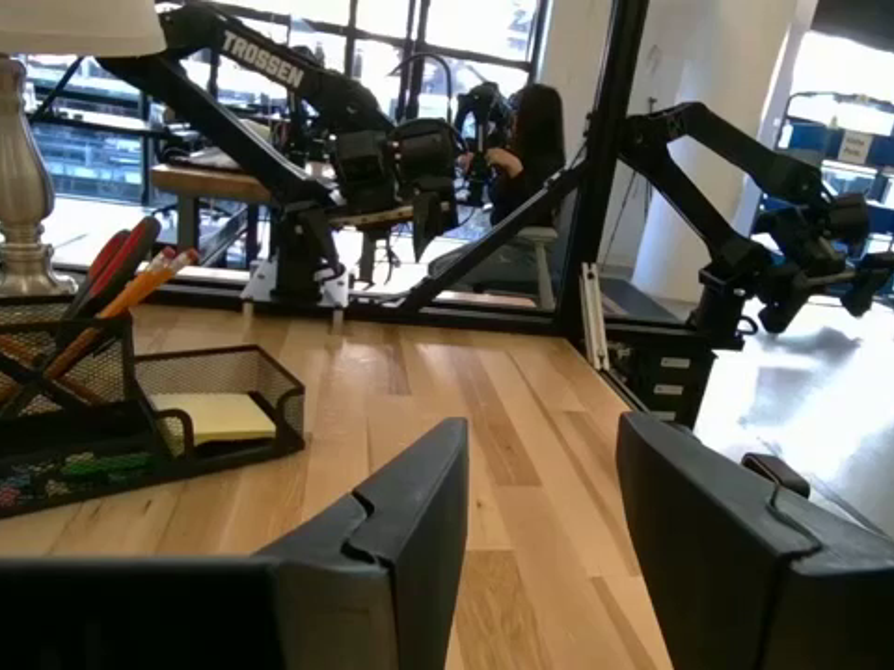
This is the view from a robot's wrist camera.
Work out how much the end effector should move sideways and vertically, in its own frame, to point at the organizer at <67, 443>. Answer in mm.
You'd move 279 mm to the left and 136 mm down.
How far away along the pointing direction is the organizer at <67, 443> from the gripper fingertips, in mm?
236 mm or so.
